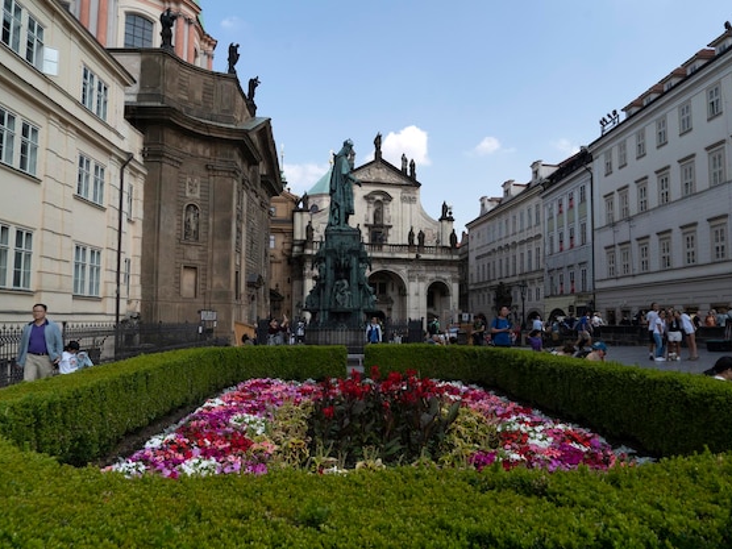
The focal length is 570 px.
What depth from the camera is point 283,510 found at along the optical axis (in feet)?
9.62

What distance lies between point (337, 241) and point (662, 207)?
856 inches

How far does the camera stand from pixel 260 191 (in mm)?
42302

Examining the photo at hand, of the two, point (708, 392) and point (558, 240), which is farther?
point (558, 240)

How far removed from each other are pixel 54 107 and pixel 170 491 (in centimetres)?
1845

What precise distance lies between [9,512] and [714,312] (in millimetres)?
29421

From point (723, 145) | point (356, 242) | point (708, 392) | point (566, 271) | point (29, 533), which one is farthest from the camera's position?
point (566, 271)

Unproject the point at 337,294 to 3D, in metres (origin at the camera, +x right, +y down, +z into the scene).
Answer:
(-1.13, 0.79, 22.81)

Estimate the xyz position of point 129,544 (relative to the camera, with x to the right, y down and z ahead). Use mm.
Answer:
(-1020, 1166, 2473)

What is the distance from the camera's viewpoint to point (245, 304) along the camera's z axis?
34.9 metres

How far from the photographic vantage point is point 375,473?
356 cm

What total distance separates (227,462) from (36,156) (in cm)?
1526

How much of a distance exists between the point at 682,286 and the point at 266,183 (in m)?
30.4

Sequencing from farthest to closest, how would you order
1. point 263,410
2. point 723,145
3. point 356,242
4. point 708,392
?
point 723,145
point 356,242
point 263,410
point 708,392

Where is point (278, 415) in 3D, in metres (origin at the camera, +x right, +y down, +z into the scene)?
(-1.31, 2.11, 8.49)

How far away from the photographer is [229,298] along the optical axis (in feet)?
96.6

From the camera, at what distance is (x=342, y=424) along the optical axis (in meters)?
6.98

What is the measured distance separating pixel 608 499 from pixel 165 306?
88.5ft

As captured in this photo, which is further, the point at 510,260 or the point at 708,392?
the point at 510,260

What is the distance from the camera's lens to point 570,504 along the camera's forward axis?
2994mm

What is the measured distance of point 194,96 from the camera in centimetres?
3005

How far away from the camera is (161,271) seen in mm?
27445
